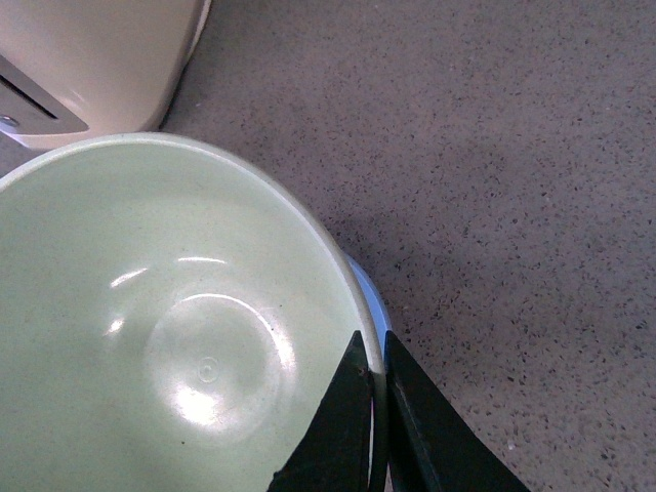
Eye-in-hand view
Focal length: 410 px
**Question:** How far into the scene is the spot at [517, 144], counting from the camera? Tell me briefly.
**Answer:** The camera is 25.1 cm from the spot at [517, 144].

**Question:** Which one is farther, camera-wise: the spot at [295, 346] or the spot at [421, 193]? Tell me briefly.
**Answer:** The more distant is the spot at [421, 193].

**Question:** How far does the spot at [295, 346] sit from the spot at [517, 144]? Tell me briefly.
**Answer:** Roughly 19.6 cm in a straight line.

